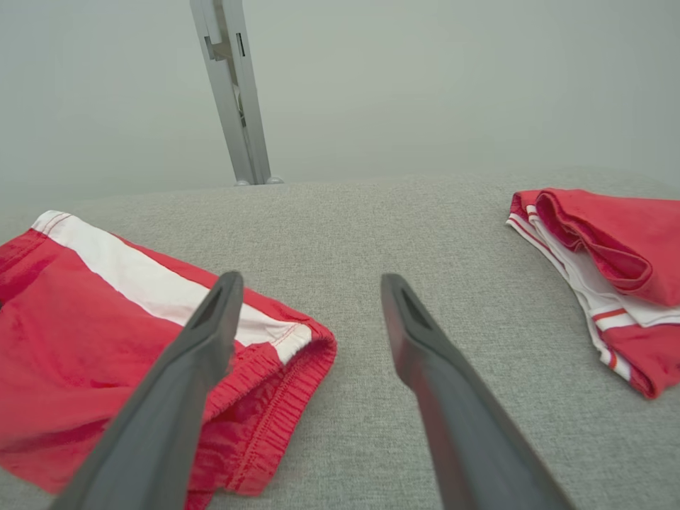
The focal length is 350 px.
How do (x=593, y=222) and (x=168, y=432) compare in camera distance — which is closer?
(x=168, y=432)

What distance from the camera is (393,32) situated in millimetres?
585

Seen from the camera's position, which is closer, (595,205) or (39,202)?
(595,205)

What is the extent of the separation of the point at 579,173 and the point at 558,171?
22 mm

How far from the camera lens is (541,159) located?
2.426 ft

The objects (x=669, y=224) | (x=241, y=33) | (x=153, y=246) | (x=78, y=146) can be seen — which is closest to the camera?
(x=669, y=224)

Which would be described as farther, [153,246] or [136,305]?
[153,246]

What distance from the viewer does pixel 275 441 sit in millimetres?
172

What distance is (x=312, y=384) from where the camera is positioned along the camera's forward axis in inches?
7.57

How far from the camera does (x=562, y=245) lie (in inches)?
11.10

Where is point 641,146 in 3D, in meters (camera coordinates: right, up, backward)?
(0.595, 0.214, -0.738)

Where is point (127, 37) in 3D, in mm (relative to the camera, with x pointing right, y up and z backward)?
(-359, 372, -548)

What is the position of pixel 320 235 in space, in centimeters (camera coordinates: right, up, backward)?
(-1.8, 1.7, -31.9)

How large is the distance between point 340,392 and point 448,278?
0.12 m

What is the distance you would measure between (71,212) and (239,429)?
0.39m

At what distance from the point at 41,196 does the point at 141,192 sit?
0.24m

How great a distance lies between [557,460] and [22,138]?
93.7 centimetres

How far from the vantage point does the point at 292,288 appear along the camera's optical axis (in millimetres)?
266

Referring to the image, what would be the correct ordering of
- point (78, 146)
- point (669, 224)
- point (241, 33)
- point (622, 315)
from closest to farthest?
point (622, 315) → point (669, 224) → point (241, 33) → point (78, 146)

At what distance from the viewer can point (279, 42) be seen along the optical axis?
57.9 cm

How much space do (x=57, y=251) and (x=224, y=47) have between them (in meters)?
0.46

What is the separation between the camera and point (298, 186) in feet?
1.36

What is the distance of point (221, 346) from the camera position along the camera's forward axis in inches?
3.29
